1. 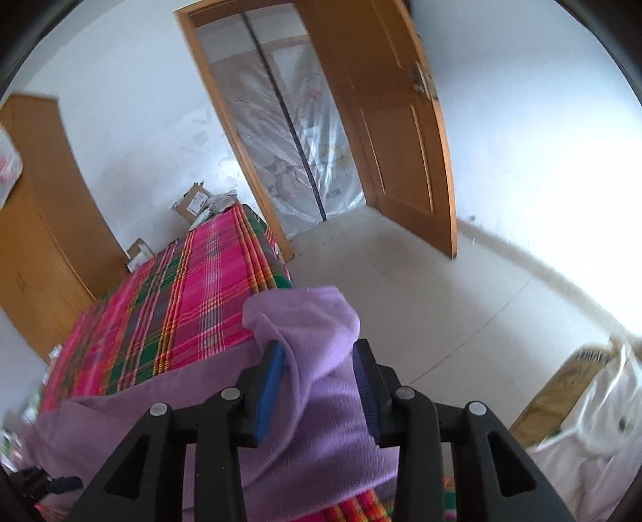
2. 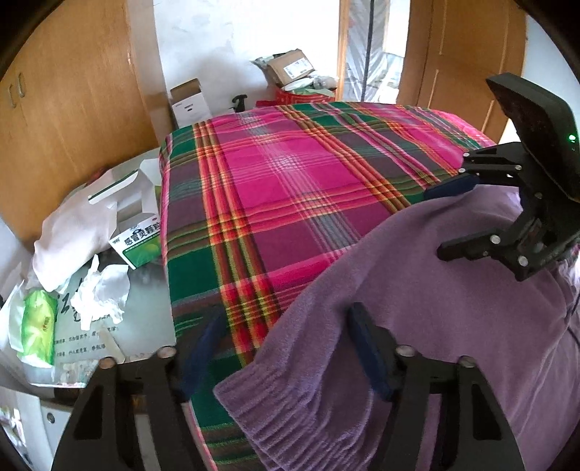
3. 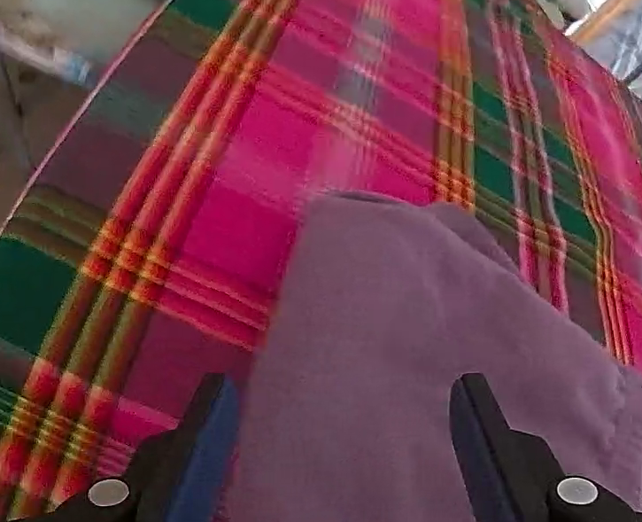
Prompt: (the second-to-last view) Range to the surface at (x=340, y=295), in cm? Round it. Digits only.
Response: 12

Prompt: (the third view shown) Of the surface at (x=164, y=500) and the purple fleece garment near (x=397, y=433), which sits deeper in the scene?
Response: purple fleece garment near (x=397, y=433)

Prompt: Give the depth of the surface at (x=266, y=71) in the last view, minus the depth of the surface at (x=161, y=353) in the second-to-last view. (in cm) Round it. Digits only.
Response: 21

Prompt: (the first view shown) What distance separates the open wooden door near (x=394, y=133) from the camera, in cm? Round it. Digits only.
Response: 114

